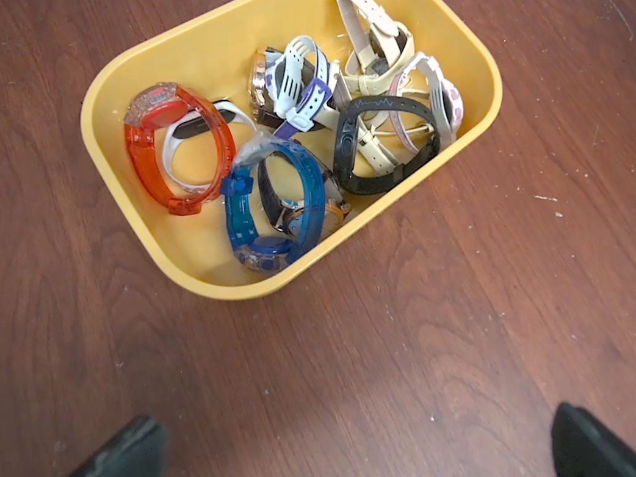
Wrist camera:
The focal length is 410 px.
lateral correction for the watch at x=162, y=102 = Left
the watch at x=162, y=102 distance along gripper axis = 183 millimeters
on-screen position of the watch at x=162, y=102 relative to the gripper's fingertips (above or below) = Above
